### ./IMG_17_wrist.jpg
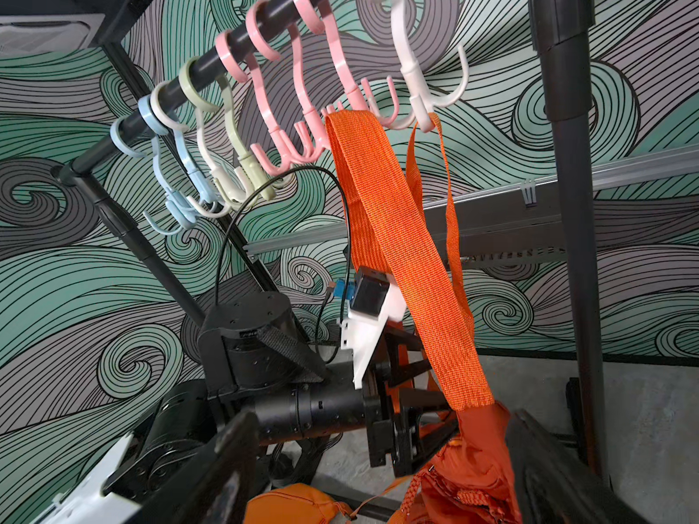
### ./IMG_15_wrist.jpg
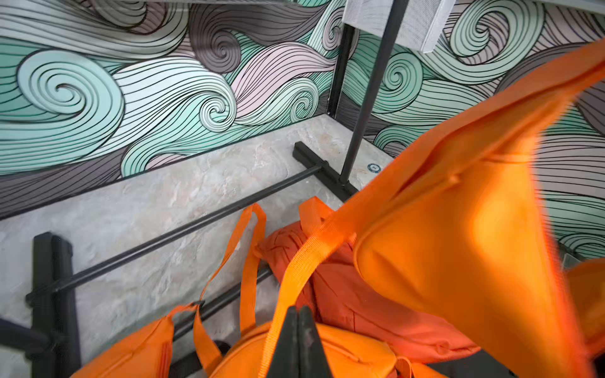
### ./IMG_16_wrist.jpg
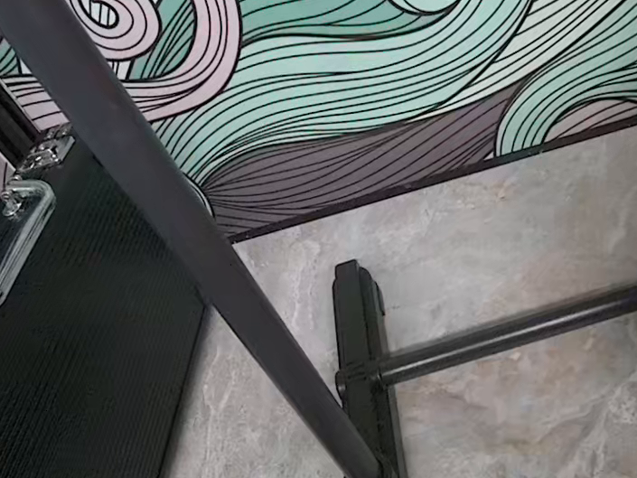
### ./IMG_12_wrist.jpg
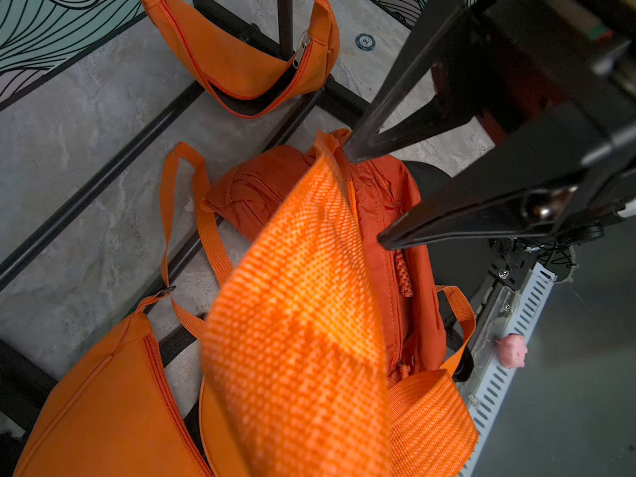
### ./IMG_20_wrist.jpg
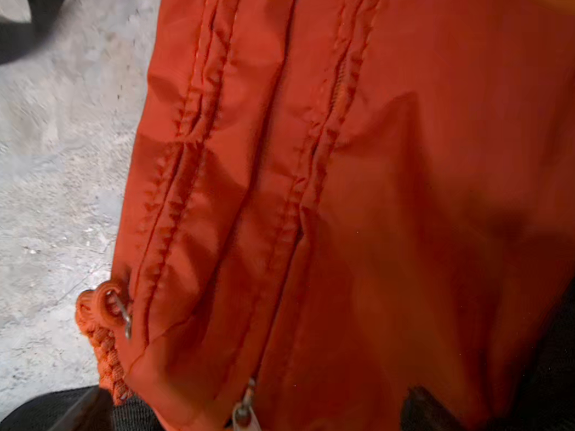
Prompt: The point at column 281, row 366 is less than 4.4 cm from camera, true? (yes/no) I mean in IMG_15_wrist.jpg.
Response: no

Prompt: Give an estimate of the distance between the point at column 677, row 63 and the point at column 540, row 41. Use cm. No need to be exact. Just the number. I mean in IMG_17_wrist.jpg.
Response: 37

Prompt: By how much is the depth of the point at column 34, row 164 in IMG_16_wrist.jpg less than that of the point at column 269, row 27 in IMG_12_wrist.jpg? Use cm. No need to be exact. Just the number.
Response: 7

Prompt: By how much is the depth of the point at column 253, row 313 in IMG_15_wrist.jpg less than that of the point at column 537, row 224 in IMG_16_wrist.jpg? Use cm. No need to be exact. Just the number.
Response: 19

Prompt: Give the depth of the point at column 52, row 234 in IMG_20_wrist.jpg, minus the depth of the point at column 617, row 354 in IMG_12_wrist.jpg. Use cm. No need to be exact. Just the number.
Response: -22

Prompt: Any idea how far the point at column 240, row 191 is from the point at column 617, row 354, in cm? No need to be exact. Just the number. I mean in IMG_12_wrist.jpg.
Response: 63

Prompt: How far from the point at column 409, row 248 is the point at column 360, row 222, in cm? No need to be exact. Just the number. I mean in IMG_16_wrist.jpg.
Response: 7

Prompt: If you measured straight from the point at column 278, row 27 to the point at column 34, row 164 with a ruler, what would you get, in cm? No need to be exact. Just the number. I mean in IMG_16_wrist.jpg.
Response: 24

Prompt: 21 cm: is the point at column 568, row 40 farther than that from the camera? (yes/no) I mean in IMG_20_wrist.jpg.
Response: no

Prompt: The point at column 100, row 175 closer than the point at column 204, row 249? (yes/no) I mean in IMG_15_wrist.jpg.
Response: no

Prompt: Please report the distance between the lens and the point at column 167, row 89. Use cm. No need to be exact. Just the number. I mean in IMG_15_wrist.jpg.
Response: 51

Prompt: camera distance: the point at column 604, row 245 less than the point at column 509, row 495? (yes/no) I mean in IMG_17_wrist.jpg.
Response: no

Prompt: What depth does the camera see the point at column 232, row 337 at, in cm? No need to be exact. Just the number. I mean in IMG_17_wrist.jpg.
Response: 24

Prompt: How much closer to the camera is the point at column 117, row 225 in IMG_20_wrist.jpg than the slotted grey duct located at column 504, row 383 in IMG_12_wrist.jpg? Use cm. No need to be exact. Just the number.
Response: 20

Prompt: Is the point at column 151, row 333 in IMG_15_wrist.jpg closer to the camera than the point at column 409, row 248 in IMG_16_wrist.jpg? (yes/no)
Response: yes

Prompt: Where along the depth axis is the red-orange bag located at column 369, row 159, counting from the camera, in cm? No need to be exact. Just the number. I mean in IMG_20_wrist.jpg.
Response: 14

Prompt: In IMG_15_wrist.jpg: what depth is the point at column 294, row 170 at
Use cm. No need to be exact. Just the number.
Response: 61

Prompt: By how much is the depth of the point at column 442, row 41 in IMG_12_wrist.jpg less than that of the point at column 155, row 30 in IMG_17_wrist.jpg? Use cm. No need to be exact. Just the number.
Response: 58

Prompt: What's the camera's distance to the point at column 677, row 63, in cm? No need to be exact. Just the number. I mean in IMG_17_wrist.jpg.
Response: 34

